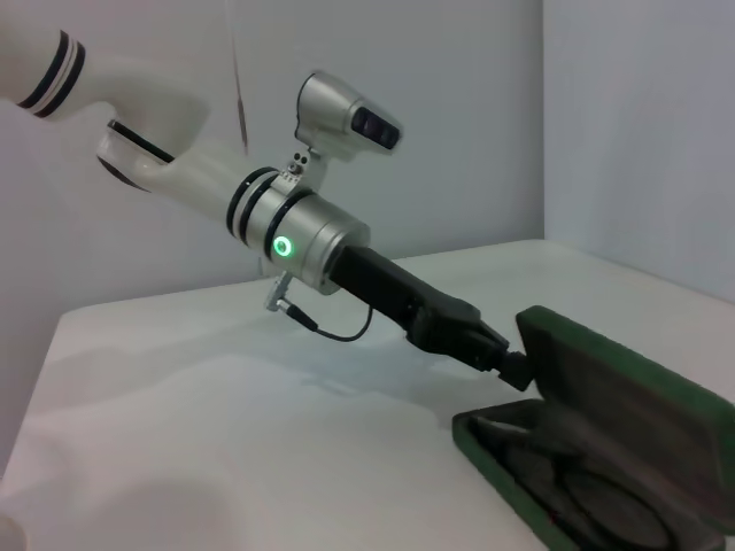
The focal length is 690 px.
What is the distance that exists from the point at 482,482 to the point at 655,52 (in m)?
0.454

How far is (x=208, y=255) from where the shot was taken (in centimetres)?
78.2

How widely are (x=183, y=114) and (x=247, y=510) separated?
24.7cm

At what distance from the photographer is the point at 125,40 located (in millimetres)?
687

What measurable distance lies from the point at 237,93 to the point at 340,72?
116mm

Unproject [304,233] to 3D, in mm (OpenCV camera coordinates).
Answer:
(-44, -27, 432)

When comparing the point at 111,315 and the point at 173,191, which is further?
the point at 111,315

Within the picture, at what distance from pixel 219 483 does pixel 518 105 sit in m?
0.614

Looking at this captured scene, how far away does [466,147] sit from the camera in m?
0.850

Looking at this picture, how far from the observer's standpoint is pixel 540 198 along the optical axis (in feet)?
2.978

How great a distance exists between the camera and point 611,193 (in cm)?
75.2

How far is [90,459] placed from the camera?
441 millimetres

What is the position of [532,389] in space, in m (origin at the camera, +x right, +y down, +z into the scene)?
(0.114, 0.081, 0.504)

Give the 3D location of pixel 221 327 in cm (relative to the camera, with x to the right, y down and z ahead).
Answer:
(-14.4, 4.7, 65.2)

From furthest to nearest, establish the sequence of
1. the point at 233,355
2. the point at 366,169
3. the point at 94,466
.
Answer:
the point at 366,169 > the point at 233,355 > the point at 94,466

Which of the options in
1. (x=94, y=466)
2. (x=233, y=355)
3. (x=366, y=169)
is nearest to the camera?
(x=94, y=466)

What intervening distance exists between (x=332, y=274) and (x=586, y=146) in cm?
45.2

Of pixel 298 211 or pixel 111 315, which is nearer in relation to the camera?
pixel 298 211

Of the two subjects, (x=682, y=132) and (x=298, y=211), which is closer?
(x=298, y=211)

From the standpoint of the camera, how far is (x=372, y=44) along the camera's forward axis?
2.524 feet

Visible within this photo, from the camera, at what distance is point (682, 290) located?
0.689m

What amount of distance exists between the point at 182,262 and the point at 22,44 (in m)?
0.413

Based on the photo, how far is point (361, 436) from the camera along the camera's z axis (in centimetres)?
45.4
